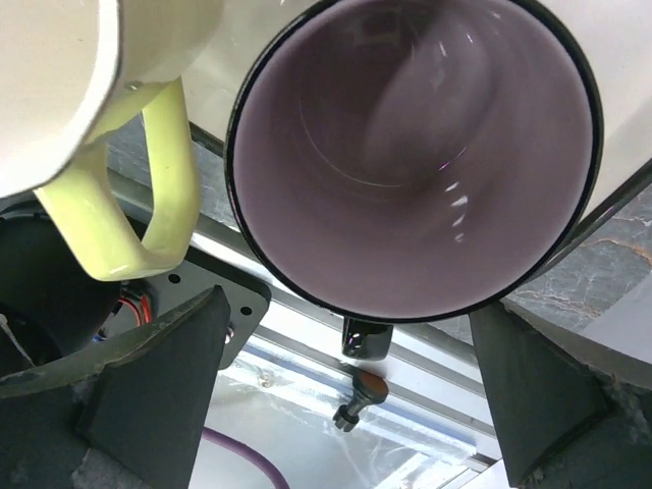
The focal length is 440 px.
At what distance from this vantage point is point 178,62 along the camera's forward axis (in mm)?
99

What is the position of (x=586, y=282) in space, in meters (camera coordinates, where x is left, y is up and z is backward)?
(-0.140, -0.021, -0.227)

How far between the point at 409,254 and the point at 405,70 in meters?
0.074

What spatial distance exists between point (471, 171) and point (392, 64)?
51 millimetres

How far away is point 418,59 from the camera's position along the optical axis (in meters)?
0.166

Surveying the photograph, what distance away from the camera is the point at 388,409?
0.290m

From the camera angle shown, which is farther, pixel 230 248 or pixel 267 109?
pixel 230 248

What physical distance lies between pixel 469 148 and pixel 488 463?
0.259 meters

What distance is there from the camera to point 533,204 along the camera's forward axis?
12.3 cm

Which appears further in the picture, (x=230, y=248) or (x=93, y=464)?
(x=230, y=248)

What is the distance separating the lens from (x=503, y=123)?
147 millimetres

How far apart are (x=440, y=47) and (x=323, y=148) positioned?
5.9 centimetres

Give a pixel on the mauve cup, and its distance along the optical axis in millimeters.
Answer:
(412,154), 181 millimeters

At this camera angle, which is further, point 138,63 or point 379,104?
point 379,104

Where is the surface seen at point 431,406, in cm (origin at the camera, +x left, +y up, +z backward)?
(-7.1, -10.8, -28.9)

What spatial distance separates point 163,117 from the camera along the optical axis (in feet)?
0.464

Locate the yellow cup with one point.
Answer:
[13,91]

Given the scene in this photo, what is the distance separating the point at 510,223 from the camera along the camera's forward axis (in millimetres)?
129

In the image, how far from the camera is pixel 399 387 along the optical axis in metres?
0.280
